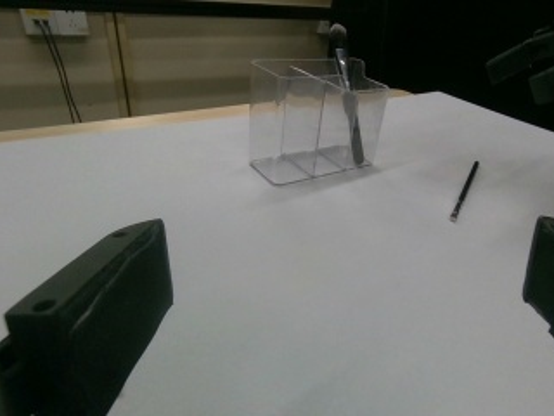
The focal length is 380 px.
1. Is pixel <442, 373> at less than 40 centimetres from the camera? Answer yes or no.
yes
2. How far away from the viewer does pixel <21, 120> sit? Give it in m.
It's 1.326 metres away.
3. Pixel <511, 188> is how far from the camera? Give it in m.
Looks like 0.384 metres.
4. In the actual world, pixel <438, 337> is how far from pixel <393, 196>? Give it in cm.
Looks like 16.5 centimetres.
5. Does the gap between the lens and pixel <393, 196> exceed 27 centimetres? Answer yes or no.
yes
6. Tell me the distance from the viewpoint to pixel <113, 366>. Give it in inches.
Approximately 2.7 inches.
